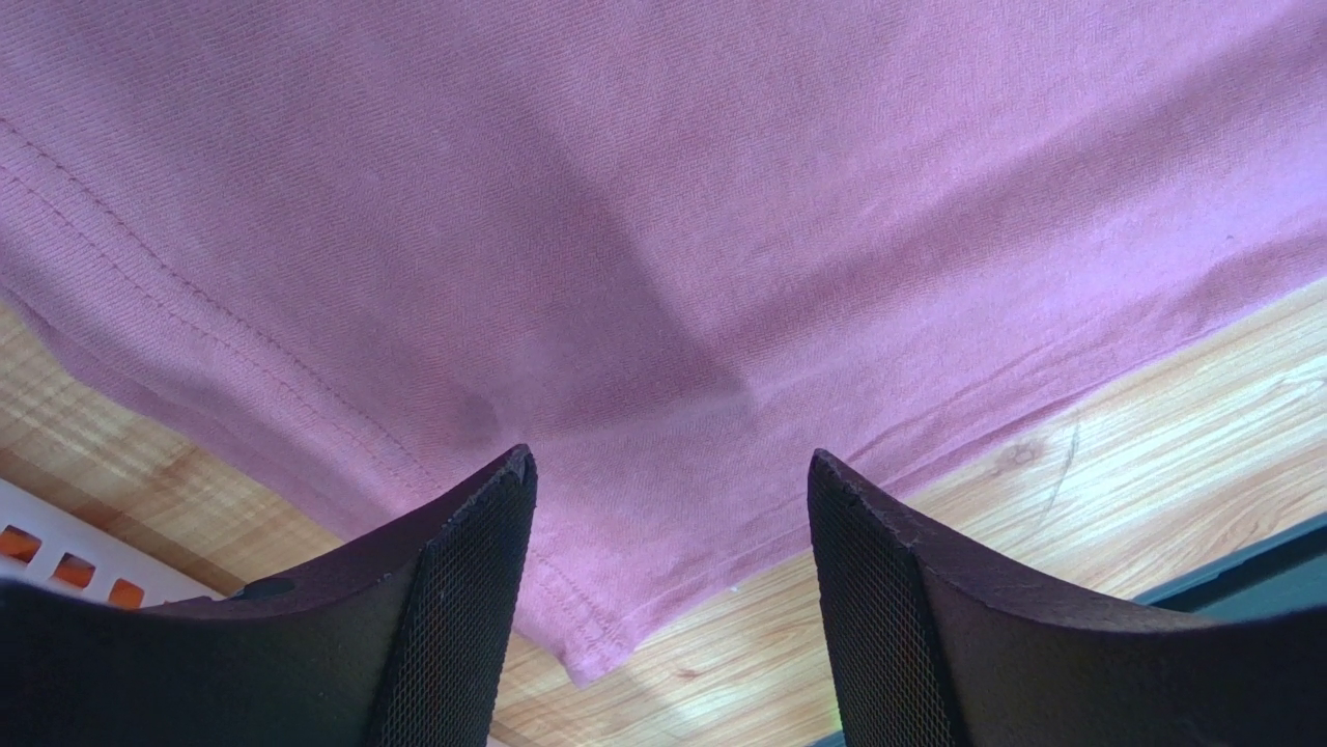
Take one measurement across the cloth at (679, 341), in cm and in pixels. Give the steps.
Physical span ≈ 26.5 cm
Opposite edges: (46, 341), (1189, 341)
Span in pixels = 1189 - 46 = 1143 px
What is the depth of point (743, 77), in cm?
12.3
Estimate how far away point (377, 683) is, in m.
0.07
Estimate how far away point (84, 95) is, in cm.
10.6
